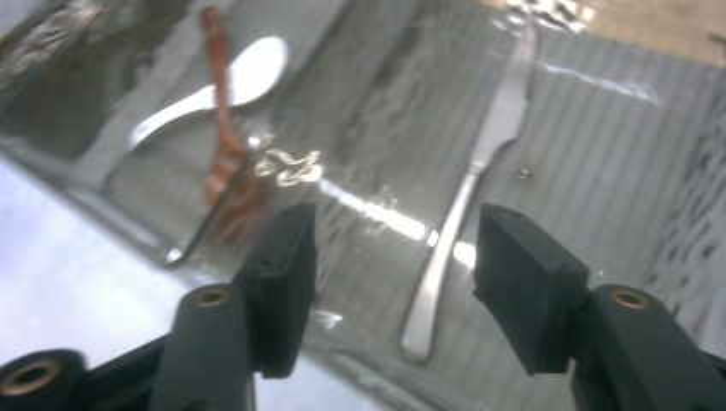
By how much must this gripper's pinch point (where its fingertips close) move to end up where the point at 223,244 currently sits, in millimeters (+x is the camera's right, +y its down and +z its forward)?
(-74, 11, 63)

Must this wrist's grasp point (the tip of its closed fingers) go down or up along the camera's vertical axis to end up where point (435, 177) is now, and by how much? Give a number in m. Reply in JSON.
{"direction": "up", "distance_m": 0.024}

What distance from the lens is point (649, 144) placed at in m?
0.21

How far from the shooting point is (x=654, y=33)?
8.82 inches

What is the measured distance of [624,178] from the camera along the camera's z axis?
0.668ft

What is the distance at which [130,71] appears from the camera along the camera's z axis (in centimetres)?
29.8

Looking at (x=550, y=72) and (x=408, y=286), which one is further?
(x=550, y=72)

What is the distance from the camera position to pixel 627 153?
0.681ft

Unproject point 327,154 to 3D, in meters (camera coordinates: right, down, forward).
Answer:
(-0.020, -0.030, 0.217)

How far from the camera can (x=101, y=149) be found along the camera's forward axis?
11.10 inches

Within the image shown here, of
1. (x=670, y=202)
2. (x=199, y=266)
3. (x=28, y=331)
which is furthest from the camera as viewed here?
(x=28, y=331)

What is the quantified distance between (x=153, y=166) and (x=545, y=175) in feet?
0.85

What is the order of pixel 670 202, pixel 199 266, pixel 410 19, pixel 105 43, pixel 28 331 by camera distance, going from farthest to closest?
pixel 105 43, pixel 28 331, pixel 410 19, pixel 670 202, pixel 199 266

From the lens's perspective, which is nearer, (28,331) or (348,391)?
(348,391)

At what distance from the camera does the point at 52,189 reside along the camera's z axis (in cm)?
28.0

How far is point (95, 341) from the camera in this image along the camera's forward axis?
23.6 cm

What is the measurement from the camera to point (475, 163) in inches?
8.73

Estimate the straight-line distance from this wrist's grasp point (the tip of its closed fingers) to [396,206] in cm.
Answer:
11.1

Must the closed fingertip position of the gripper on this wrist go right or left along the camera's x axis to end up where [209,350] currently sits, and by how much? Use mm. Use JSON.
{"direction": "left", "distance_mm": 32}

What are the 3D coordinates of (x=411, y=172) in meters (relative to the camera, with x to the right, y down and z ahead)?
(0.030, -0.021, 0.227)

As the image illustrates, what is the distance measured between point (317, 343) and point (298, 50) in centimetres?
20.2

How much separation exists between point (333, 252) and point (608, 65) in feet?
0.66

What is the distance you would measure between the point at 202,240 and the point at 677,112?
0.857 ft

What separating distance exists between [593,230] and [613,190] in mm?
26

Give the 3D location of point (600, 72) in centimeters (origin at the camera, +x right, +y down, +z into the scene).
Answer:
(14.5, -8.1, 22.4)

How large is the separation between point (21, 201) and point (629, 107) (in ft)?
1.40
